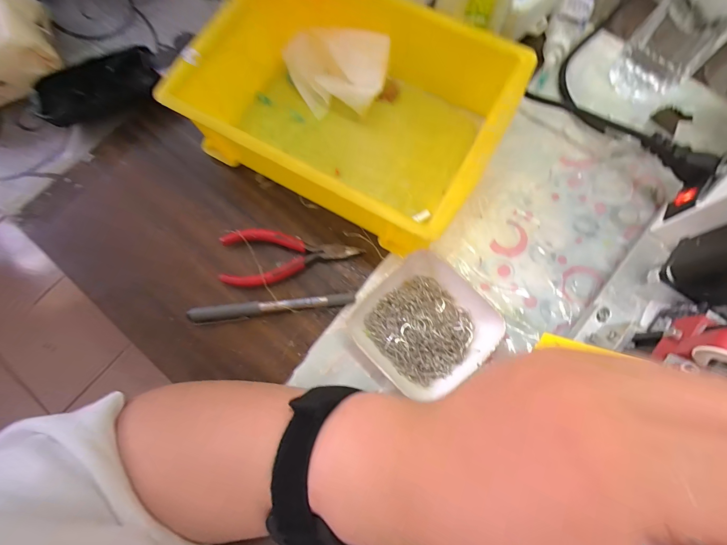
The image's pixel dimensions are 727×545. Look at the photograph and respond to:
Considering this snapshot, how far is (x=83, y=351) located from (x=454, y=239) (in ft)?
4.786

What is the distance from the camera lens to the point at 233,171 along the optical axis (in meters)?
0.321

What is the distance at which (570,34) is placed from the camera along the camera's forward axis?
0.330m

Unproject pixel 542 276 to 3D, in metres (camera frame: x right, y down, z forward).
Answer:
(0.153, 0.004, 0.291)

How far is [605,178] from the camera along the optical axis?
12.18 inches

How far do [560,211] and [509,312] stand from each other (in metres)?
0.106

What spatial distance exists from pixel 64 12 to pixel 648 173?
0.608 m

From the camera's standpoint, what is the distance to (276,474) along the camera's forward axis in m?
0.156

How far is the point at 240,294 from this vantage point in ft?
0.956

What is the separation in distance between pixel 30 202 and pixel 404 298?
364 mm

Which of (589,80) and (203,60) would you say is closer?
(203,60)

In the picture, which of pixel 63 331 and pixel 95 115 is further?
pixel 63 331

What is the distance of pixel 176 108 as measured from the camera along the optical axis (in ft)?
0.848

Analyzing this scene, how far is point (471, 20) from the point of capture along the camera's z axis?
273 mm

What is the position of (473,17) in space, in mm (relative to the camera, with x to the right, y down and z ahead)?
(87, -203, 271)

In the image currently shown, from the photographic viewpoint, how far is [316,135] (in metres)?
0.325

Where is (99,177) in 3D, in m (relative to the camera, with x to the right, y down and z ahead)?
(-0.252, -0.091, 0.325)

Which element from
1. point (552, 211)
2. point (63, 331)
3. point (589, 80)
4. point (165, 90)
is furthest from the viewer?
point (63, 331)

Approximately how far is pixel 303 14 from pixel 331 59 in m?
0.041

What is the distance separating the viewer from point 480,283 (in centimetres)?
29.1

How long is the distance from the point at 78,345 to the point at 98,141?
121.9 centimetres

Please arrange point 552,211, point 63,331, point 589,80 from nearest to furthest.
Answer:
point 552,211 → point 589,80 → point 63,331

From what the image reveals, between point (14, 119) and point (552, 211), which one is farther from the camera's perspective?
point (14, 119)
